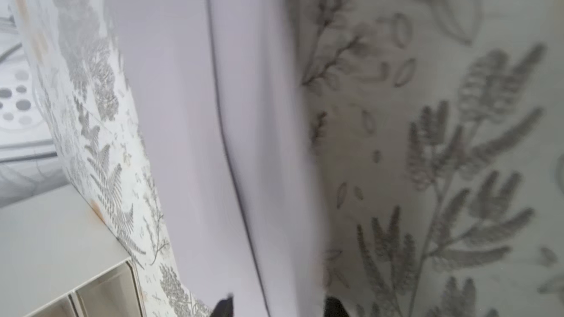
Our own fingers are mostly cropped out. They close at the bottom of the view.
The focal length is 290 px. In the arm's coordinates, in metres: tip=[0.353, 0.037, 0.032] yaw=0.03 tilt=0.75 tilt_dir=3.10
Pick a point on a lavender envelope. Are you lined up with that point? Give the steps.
Lavender envelope: pixel (161, 74)
Where the gripper would land, going straight down: (313, 281)
Offset right in the picture ~ -0.092 m
Offset up in the picture ~ 0.061 m
Picture right, in the arm's axes = (cos(yaw), sin(yaw)) = (cos(0.03), sin(0.03)) = (1.000, 0.030)
Picture up, in the arm's axes = (-sin(yaw), cos(yaw)) = (-0.030, 1.000)
Move = offset right * picture right + offset up * picture up = -0.092 * (1.000, 0.030) + 0.061 * (-0.030, 1.000) = (-0.094, 0.058) m
Target = tip + move = (0.353, 0.037) + (-0.094, 0.058) = (0.259, 0.095) m
Distance to move = sqrt((-0.094)**2 + 0.058**2) = 0.110 m
Lined up (within 0.02 m)? 0.110 >= 0.02, so no
